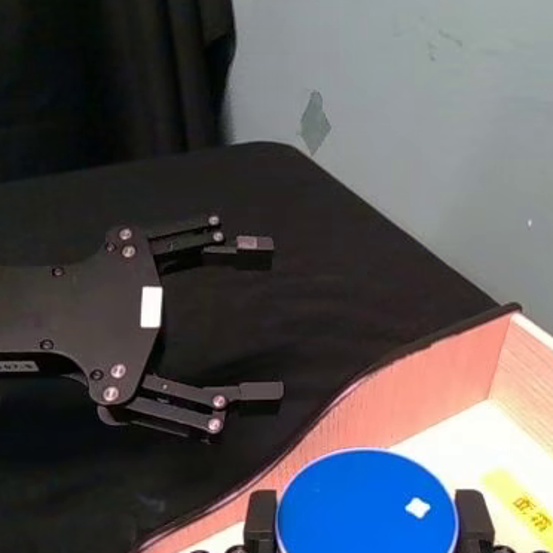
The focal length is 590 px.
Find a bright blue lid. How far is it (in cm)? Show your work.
Position in the image: (367, 525)
Endpoints: (277, 521), (457, 521)
Apparent size = 457 - 277 = 180 px
Real size ~ 4.6 cm
Distance from the camera = focal length * real size / apparent size = 590 * 4.6 / 180 = 15.1 cm
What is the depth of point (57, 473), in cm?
34.6
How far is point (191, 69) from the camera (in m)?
0.81
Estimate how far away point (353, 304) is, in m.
0.50
